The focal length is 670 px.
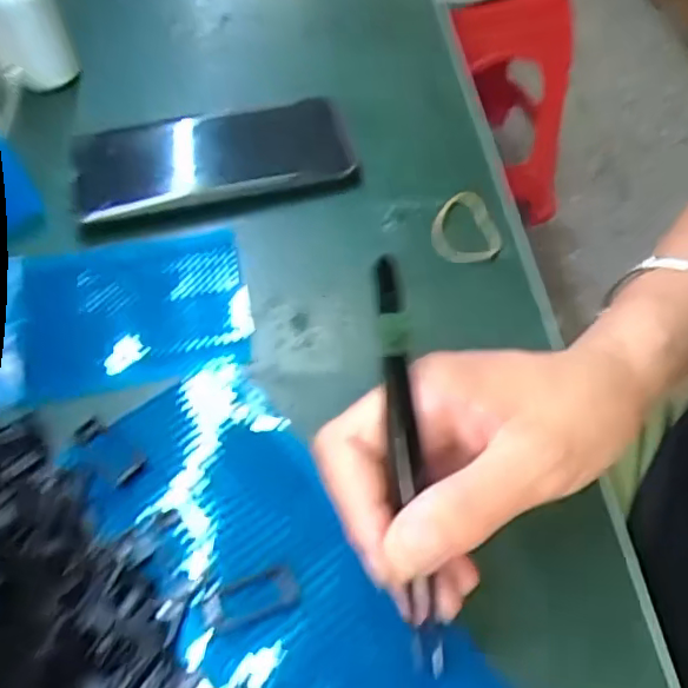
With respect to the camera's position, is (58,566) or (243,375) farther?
(243,375)

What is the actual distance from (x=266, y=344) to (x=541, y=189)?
118.2cm

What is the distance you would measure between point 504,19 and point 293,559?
96.0 cm

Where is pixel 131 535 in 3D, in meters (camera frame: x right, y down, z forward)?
(-0.087, 0.078, 0.275)

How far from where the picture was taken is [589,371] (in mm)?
245

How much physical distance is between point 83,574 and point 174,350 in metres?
0.113

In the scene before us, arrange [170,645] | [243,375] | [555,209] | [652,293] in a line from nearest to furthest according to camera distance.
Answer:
[170,645], [652,293], [243,375], [555,209]

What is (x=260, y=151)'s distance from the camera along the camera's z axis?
38.1 centimetres

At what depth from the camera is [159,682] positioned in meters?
0.243

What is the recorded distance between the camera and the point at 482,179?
15.48 inches

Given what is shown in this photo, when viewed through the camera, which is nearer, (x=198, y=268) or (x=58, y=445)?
(x=58, y=445)

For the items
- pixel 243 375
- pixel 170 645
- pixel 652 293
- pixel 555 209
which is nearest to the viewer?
pixel 170 645

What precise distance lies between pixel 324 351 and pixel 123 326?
0.101m

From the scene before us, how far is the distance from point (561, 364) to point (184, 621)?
172 mm

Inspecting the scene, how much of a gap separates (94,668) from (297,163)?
0.270 meters

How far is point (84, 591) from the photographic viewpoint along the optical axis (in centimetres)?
25.6

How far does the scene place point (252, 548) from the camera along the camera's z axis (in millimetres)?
275

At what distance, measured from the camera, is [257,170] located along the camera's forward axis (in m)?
0.380

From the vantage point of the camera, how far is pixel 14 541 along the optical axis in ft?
0.838

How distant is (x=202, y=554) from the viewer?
0.272 metres

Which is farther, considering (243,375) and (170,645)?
(243,375)

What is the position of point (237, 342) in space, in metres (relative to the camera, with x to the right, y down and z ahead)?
(-0.053, -0.001, 0.332)

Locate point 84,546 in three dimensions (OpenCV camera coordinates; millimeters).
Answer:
(-103, 80, 267)
